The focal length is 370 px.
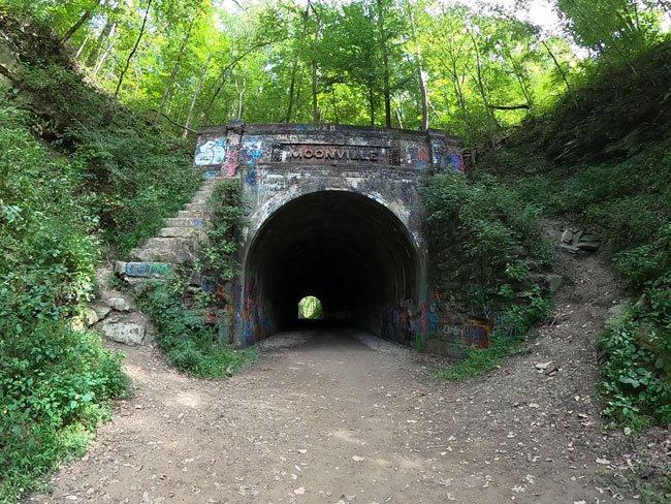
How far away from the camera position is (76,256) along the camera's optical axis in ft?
16.4

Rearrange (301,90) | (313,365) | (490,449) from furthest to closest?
(301,90), (313,365), (490,449)

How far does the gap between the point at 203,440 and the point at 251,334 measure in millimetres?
6510

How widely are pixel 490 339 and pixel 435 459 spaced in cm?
398

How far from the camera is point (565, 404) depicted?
4105mm

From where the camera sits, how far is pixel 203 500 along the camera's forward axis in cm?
288

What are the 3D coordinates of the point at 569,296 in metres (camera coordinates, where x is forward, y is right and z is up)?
(6.20, 3.97, -0.76)

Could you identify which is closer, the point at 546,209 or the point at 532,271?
the point at 532,271

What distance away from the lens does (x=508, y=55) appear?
1295cm

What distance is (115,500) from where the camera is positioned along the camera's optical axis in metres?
2.74

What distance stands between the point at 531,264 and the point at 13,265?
774cm

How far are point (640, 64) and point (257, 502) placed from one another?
12.2 meters

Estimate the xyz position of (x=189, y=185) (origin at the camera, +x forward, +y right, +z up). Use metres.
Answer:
(9.20, -3.68, 1.68)

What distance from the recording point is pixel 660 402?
3.38m

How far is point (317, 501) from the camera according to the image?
2.97m

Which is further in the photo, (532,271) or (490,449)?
(532,271)

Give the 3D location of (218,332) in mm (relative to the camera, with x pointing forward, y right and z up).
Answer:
(7910, -2537, -1733)

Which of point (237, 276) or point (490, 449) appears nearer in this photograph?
point (490, 449)

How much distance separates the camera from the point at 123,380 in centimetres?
415

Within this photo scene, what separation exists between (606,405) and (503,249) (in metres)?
3.65

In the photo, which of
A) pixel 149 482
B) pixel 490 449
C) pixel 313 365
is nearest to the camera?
pixel 149 482

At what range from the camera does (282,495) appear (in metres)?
3.03

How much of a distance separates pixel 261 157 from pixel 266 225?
192cm
